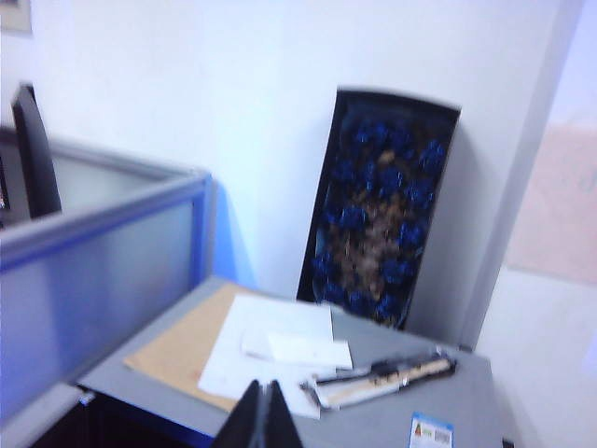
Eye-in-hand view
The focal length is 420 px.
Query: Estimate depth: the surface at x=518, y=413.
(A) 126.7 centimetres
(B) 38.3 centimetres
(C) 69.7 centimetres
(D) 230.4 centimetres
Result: C
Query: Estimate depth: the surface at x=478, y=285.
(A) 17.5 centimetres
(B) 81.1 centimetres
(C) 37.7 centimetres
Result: B
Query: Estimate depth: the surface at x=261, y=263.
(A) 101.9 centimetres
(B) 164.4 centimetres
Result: A
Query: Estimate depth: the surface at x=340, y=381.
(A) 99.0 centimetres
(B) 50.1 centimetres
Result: B
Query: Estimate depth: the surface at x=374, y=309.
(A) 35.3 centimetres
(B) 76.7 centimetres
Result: B
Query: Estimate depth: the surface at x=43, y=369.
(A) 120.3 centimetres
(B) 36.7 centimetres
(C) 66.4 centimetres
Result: C
